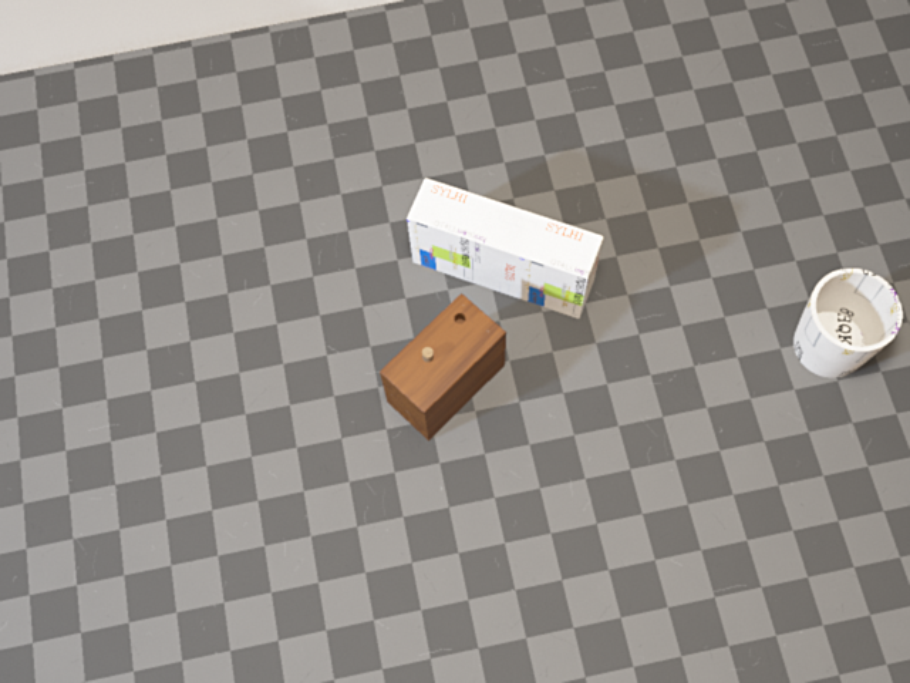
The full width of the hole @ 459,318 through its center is 0.7 cm.
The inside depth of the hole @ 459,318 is 1.0 cm.
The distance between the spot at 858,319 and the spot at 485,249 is 25.5 cm.
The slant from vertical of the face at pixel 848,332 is 90 degrees.
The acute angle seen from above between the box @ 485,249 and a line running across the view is 21 degrees.
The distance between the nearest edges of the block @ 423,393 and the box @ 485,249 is 3.4 cm.
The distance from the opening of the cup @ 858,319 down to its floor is 5.5 cm.
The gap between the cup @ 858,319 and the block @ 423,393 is 19.1 cm.
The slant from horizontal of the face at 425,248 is 90 degrees.
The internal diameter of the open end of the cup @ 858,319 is 5.1 cm.
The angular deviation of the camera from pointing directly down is 22 degrees.
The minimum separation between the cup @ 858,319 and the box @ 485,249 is 13.6 cm.
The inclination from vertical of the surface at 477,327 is 90 degrees.
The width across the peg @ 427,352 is 0.7 cm.
